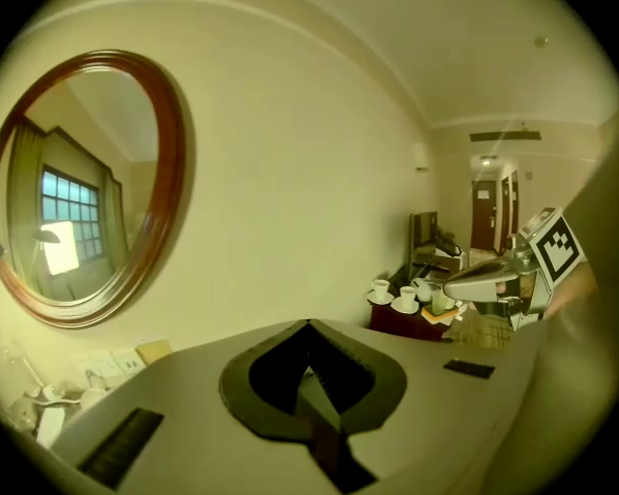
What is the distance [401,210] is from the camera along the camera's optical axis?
1.148 m

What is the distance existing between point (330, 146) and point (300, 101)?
222 mm

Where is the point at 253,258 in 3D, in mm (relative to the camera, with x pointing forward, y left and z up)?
(465, 173, -36)

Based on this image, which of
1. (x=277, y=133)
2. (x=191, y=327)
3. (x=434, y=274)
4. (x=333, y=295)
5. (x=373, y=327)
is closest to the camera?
(x=191, y=327)

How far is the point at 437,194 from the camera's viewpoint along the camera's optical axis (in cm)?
233.1

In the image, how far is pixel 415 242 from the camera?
2.847 feet

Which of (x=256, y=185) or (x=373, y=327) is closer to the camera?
(x=256, y=185)

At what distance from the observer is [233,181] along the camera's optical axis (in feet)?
1.283

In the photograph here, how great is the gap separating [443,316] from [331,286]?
0.564 meters

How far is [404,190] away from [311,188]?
1036mm

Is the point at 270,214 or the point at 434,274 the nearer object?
the point at 270,214

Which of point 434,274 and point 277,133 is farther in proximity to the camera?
point 434,274

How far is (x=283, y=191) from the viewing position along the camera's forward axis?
0.494 metres

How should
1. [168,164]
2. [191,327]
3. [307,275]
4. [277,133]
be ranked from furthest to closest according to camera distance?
[307,275] → [277,133] → [191,327] → [168,164]

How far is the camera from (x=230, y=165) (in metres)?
0.379

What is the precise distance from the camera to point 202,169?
1.097 ft

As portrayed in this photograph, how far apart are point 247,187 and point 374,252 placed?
0.799 metres

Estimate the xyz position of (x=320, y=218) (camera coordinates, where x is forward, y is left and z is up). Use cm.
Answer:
(61.2, -4.5, 11.6)

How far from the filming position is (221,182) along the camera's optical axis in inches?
14.69

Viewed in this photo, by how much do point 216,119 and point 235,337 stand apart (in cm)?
68.5

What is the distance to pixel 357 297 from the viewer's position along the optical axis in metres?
0.865

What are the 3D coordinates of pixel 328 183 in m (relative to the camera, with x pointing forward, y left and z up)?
(0.611, -0.078, 0.266)

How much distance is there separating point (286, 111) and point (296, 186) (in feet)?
0.954
